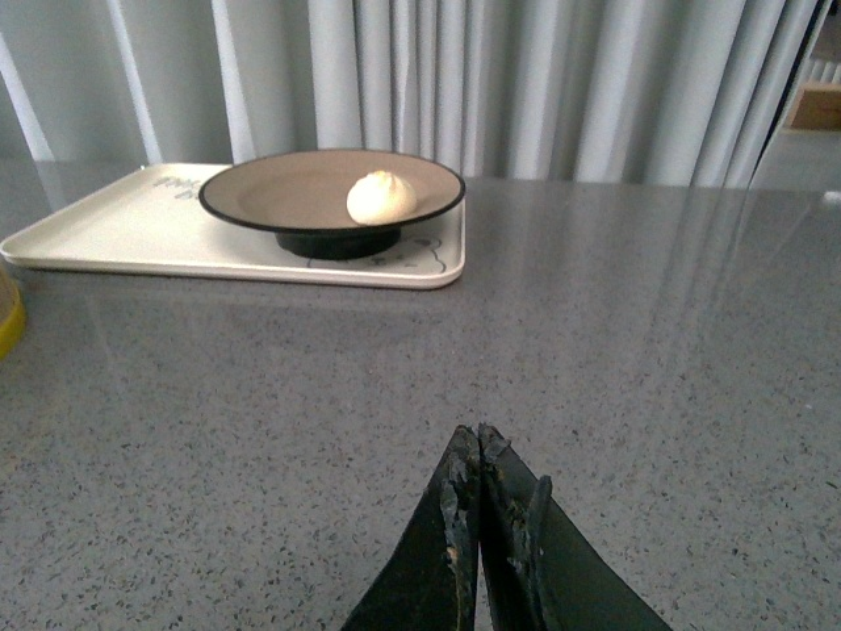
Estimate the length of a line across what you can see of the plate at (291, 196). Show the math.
True span: about 19.9 cm
Edge pixels: (203, 205), (456, 205)
Span in pixels = 456 - 203 = 253 px
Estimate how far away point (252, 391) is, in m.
0.294
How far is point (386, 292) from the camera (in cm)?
39.7
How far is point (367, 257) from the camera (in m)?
0.443
